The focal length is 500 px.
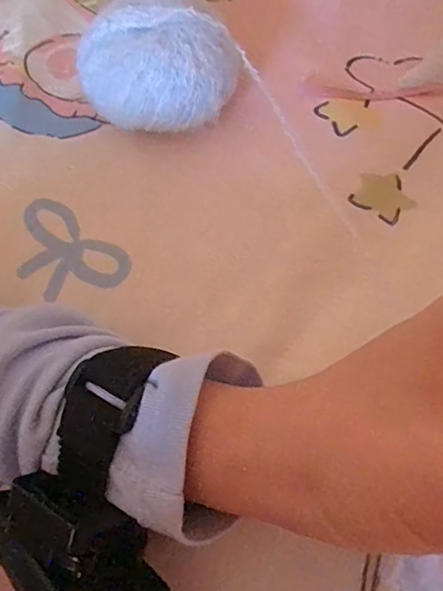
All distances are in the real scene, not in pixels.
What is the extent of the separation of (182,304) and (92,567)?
0.112m

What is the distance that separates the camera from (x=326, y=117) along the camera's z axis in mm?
284

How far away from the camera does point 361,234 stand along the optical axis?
24.8 centimetres

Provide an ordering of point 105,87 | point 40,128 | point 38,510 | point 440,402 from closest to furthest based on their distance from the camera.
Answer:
point 440,402 < point 38,510 < point 105,87 < point 40,128

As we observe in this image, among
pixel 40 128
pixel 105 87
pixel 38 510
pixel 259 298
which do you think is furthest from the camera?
pixel 40 128

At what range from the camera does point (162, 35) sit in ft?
0.825

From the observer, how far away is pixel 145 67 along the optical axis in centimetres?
24.8

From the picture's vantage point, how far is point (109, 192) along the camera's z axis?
0.263 m

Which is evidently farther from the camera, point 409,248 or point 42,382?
point 409,248

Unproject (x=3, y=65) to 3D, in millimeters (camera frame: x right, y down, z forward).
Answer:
(-132, -140, 306)

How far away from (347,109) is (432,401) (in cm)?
21.2

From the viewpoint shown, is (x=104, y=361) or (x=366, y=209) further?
(x=366, y=209)

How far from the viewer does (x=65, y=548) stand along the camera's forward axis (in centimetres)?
15.8

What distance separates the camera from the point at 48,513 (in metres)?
0.160

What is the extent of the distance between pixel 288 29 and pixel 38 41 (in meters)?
0.158

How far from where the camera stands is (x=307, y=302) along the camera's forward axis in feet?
0.756

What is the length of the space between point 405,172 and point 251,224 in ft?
0.293

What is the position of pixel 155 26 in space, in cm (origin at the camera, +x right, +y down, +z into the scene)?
(-3.3, -13.7, 25.5)

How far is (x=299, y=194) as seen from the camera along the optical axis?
0.853ft

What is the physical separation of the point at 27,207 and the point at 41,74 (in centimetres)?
9.8

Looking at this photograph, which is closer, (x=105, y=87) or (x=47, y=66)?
(x=105, y=87)

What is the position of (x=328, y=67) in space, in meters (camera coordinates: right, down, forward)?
(0.065, -0.137, 0.303)

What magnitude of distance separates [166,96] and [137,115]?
0.059 ft
